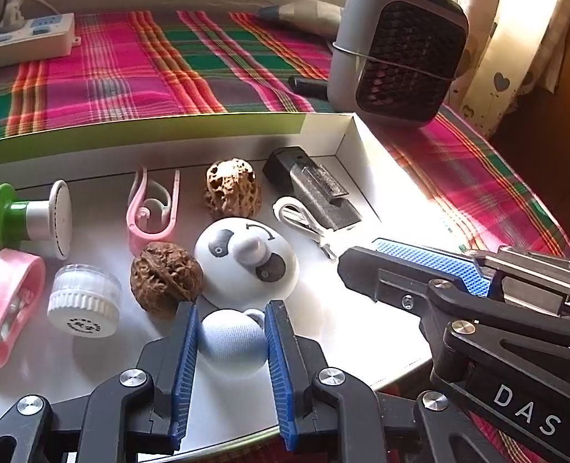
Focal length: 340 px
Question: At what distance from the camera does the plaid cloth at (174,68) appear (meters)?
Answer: About 0.269 m

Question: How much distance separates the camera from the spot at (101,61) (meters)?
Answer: About 0.251 m

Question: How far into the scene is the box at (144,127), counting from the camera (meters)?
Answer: About 0.153 m

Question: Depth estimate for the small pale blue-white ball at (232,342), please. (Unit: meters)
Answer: About 0.105 m

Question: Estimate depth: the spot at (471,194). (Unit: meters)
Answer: About 0.273 m

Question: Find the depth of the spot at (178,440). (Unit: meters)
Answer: About 0.068 m

